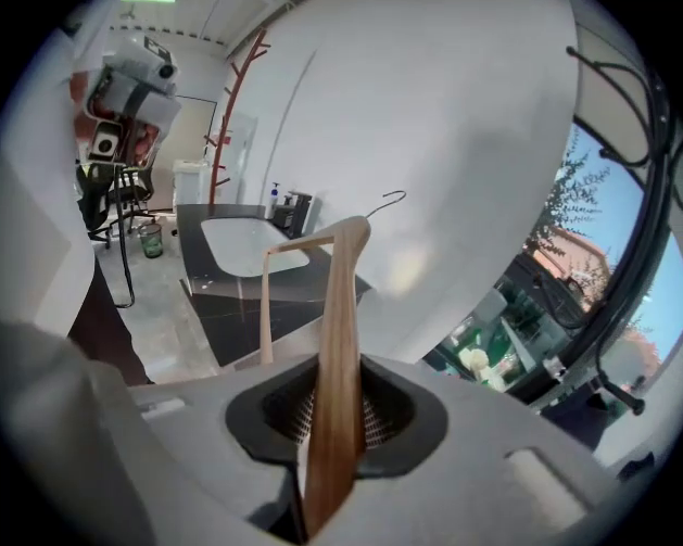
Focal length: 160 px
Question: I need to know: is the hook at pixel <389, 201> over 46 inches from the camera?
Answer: No

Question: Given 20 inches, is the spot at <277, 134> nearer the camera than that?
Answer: No

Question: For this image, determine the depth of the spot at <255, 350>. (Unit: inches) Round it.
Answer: 10

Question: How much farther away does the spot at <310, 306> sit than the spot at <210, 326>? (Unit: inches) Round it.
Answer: 5

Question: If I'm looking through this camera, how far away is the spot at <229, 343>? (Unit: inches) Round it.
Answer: 9

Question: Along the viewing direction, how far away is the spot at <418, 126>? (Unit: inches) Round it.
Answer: 14

